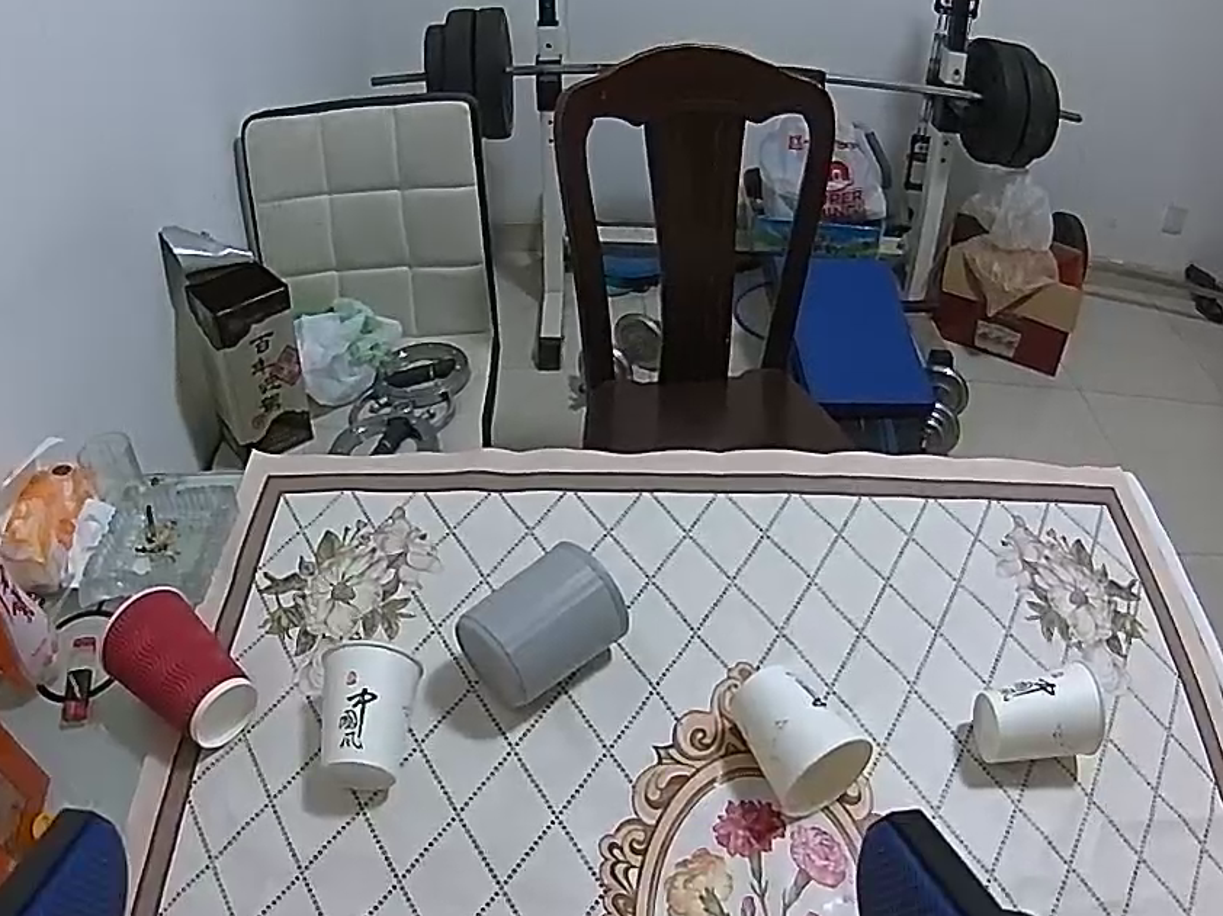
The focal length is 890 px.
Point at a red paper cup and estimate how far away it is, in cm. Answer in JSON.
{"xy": [160, 648], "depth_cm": 63.4}
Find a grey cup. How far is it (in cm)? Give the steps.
Pixel: (548, 622)
Opposite edges: (476, 675), (609, 576)
Apparent size = √((609 − 476)² + (675 − 576)²) = 166 px
True size ≈ 11.9 cm
Distance from the camera = focal length × true size ÷ apparent size = 890 × 11.9 ÷ 166 = 63.8 cm
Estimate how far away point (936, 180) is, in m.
1.971
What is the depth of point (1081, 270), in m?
1.929
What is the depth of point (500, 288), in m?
2.403
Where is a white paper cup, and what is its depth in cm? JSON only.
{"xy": [1056, 713], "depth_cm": 53.9}
